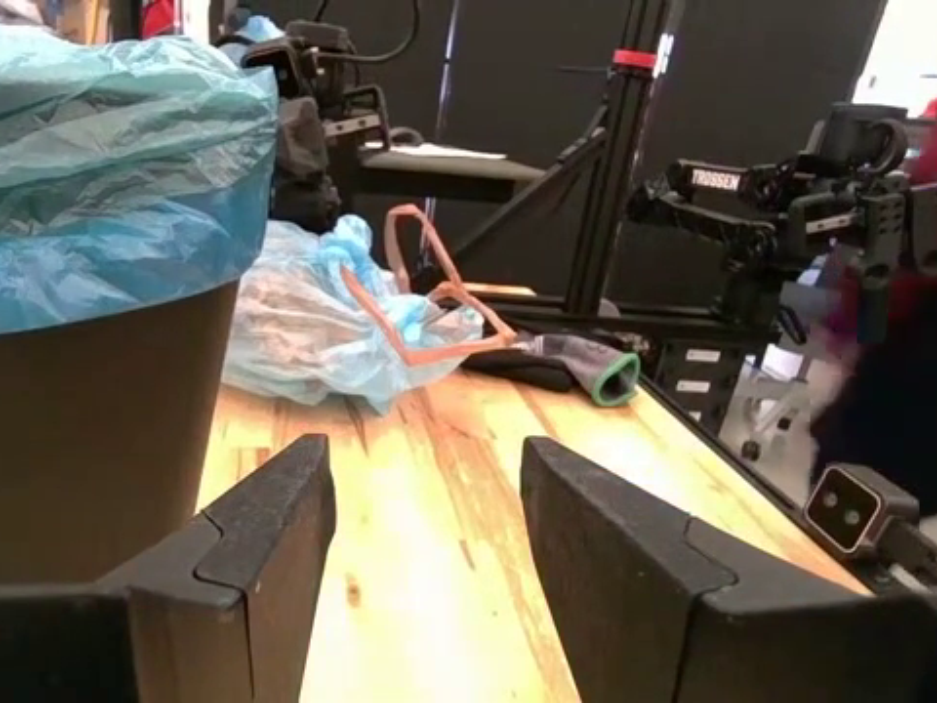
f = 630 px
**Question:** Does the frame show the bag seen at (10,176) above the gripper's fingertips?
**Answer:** yes

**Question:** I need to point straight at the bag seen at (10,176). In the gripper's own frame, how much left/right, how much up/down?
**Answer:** left: 4 in, up: 2 in

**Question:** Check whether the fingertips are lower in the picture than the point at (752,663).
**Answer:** no

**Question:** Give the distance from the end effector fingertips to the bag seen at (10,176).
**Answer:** 4 in

